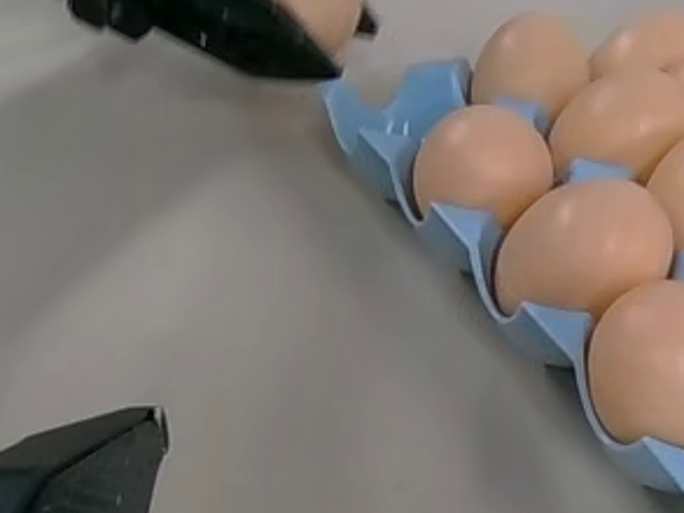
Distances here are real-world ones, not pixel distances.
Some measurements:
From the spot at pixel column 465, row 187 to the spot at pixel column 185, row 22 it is 12 centimetres.
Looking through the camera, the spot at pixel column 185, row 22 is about 33 centimetres away.
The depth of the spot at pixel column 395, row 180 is 30 centimetres.
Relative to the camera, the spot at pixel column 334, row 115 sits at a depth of 30 centimetres.
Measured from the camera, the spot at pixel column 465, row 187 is 27 centimetres away.
